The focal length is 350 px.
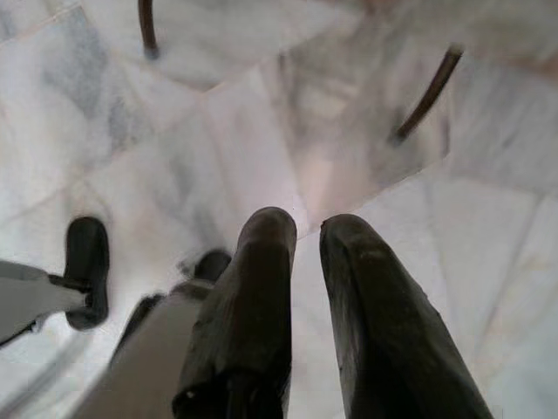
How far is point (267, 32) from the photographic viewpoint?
2.082 feet

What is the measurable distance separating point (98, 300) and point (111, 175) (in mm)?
215

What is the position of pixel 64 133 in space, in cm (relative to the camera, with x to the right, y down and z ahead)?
(-37.2, -12.8, 60.6)

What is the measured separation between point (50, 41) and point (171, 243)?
405 millimetres

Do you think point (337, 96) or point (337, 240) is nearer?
point (337, 240)

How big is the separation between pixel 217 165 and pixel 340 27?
13.51 inches

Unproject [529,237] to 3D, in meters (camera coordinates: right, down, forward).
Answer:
(0.511, 0.061, 0.709)

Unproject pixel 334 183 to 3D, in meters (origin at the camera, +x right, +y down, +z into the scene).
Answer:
(0.104, -0.044, 0.653)

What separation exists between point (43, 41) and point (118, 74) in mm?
134

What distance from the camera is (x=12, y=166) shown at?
601 mm

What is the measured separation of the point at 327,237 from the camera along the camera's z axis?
92mm

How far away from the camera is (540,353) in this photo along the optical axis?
0.742m

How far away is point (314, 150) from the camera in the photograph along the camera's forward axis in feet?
2.127

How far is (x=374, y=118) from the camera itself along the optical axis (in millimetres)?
658

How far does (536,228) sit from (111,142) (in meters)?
0.839

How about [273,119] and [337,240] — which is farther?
[273,119]

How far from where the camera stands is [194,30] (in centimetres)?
62.0

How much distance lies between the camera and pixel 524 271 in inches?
28.06

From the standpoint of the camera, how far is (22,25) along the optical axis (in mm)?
595

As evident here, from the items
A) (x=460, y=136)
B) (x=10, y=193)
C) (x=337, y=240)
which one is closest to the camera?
(x=337, y=240)

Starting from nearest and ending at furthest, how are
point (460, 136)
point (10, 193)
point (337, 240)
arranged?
point (337, 240) < point (10, 193) < point (460, 136)

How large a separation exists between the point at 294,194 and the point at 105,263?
0.353 m
